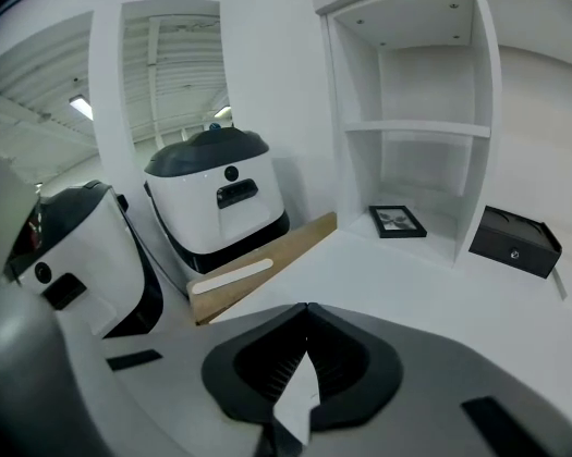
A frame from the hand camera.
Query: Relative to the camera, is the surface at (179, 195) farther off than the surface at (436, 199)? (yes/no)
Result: yes
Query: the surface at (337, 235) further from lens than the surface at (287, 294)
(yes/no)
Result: yes
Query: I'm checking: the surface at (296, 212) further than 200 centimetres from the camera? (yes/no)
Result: no
